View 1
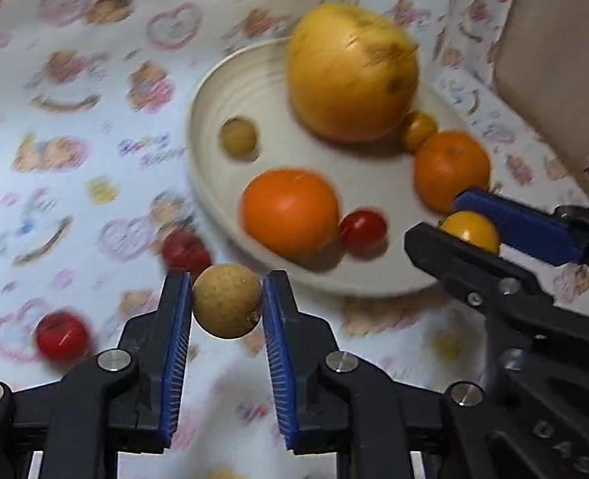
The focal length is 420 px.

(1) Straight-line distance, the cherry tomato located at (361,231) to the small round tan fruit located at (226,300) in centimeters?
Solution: 10.9
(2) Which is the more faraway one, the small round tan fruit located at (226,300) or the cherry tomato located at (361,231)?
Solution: cherry tomato
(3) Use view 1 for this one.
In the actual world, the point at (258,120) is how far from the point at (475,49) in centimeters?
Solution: 27.7
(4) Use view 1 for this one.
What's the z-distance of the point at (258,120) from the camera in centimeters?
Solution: 25.9
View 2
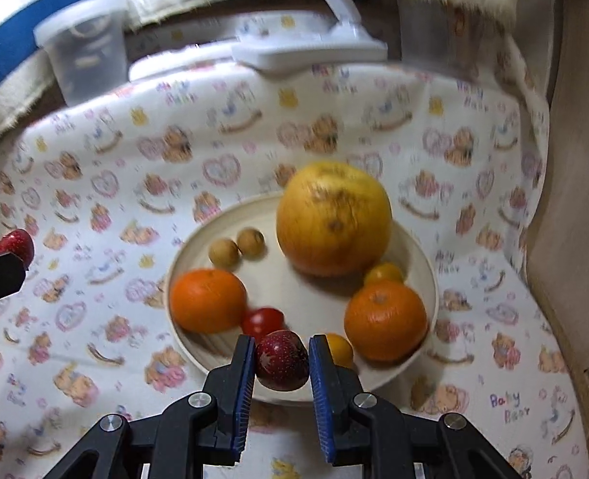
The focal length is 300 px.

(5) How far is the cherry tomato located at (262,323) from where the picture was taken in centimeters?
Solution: 17.2
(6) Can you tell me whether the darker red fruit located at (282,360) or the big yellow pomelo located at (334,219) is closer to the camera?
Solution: darker red fruit
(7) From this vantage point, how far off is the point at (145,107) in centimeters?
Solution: 21.9
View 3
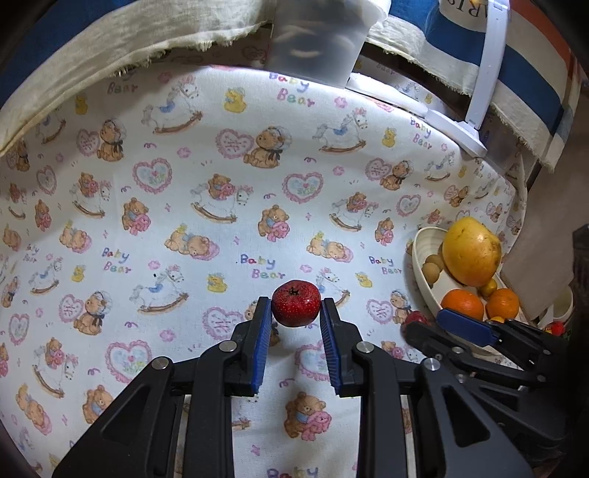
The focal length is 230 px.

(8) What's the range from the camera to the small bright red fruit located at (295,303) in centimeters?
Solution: 11.5
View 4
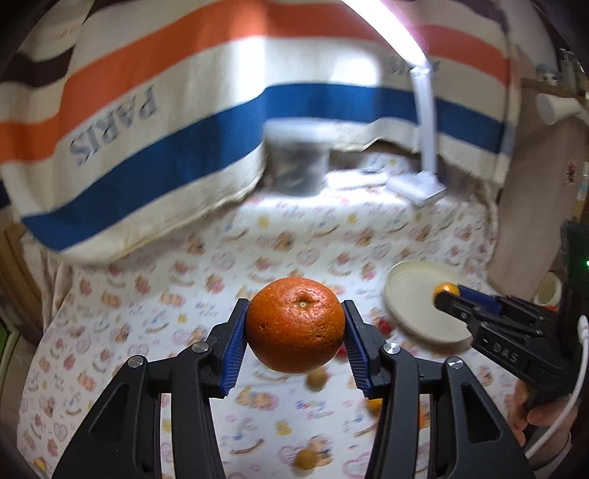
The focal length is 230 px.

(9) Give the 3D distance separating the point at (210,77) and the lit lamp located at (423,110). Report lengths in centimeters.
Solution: 30.5
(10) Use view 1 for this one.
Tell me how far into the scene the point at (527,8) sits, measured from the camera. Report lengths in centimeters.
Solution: 31.5
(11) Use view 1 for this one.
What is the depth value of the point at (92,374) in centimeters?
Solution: 7.0
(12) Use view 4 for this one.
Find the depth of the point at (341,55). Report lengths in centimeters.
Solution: 23.6
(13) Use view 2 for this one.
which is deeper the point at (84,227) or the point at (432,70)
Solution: point at (84,227)
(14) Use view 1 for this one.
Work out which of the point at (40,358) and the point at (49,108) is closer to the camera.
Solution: point at (40,358)
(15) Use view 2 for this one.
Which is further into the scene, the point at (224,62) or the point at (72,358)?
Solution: point at (224,62)
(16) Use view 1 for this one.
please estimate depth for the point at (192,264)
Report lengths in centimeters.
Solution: 19.0
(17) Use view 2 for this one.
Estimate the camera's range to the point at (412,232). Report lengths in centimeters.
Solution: 26.6
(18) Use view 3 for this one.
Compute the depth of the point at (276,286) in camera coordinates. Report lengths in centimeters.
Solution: 17.8
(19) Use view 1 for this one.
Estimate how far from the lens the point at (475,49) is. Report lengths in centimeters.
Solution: 37.9
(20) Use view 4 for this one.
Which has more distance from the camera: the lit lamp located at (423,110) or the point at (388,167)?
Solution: point at (388,167)
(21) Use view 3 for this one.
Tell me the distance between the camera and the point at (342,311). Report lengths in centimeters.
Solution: 17.3
